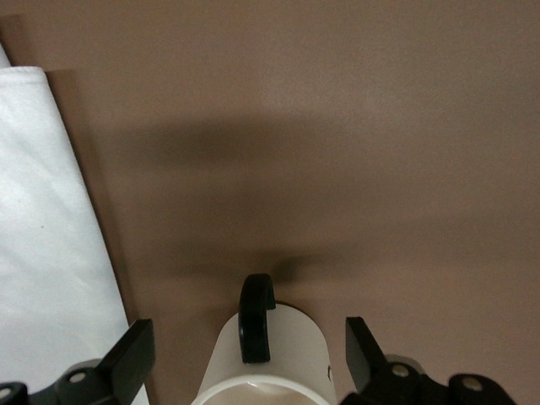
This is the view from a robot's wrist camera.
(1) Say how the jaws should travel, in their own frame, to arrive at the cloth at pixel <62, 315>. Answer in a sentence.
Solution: Move the gripper 6.3in to the left, 1.7in down and 3.9in forward.
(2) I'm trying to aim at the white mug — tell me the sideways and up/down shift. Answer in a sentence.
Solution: Jog 0.4in to the right and 1.3in down.
